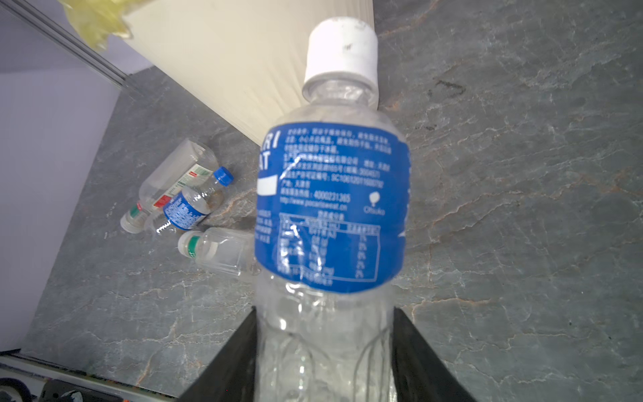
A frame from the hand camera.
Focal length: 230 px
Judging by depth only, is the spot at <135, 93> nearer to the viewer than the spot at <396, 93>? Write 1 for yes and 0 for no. 0
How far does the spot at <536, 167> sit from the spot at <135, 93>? 93.1 cm
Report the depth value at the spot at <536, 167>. 26.5 cm
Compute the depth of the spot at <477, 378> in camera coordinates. 22.6 cm
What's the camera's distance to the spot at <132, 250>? 45.6 cm
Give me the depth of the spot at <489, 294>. 24.3 cm
